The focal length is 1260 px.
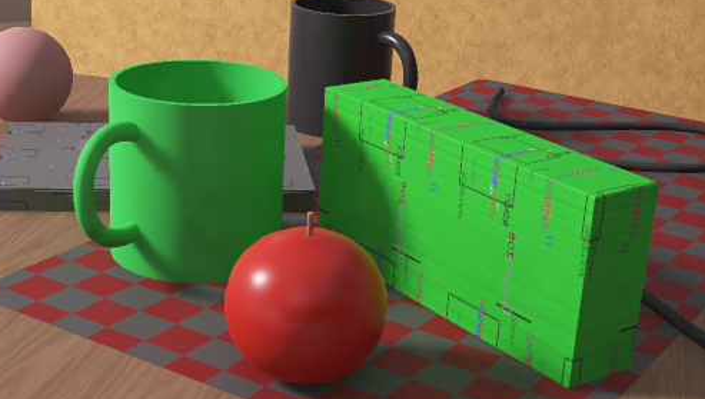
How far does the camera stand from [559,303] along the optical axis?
55.0 cm

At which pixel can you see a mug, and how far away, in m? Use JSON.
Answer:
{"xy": [339, 52], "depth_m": 0.858}

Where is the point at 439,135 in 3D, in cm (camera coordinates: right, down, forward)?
(4.1, -3.0, 59.6)

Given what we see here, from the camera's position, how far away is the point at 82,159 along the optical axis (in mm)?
596

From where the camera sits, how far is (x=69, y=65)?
860 millimetres

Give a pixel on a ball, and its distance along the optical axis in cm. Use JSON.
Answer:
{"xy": [23, 75], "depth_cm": 83.1}

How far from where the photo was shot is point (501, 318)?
582mm

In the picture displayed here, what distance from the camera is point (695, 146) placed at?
35.81 inches

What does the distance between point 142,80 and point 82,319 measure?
14.8 cm

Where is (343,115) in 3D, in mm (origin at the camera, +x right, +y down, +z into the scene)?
(-5, -43, 654)

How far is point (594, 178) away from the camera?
1.795ft

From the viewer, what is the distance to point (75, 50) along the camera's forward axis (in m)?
1.356

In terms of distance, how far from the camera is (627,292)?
557 mm
